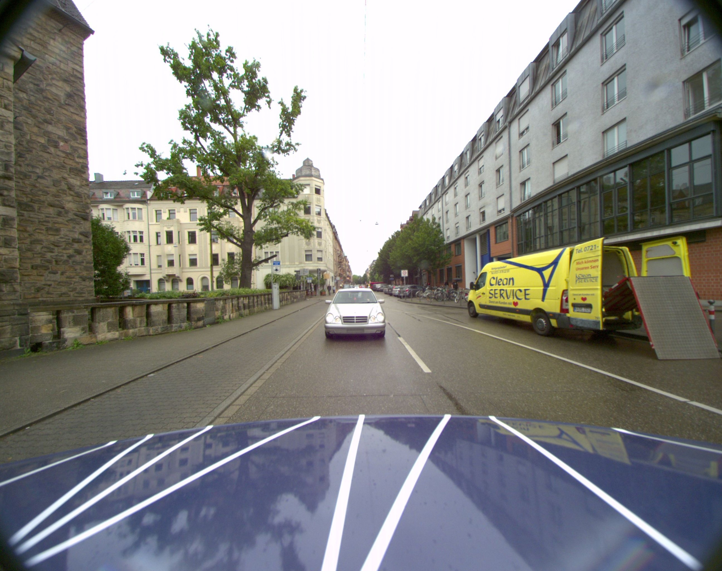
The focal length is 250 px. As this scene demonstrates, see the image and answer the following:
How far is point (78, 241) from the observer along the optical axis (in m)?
8.69

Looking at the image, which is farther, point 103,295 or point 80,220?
point 103,295

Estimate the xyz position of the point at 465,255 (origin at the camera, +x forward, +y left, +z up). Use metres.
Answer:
(33.57, -13.69, 4.31)

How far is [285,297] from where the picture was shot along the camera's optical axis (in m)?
20.1

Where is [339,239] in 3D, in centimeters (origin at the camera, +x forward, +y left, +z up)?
(7665, 706, 1459)

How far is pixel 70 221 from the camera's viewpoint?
8523 millimetres

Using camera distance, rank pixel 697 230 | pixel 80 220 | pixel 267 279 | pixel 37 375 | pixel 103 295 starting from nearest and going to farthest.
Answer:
pixel 37 375
pixel 80 220
pixel 697 230
pixel 103 295
pixel 267 279

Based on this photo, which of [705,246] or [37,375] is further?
[705,246]

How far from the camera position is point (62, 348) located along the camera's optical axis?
240 inches

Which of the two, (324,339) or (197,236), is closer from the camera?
(324,339)

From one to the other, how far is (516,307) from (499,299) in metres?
0.98

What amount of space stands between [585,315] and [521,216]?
18.4 m

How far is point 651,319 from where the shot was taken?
507 cm

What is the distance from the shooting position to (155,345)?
7.24 meters

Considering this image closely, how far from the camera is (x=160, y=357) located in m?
5.96

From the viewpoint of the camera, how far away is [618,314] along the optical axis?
6.28 m

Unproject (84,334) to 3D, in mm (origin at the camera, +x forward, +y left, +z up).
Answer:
(6482, 7095, -1165)

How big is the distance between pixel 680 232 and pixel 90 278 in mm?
23089

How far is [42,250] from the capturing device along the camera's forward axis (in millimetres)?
7995

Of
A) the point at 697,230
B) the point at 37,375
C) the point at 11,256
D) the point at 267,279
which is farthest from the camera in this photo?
the point at 267,279

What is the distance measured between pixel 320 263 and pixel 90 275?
103 feet

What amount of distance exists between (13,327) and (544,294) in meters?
12.7

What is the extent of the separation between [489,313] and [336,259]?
193 ft
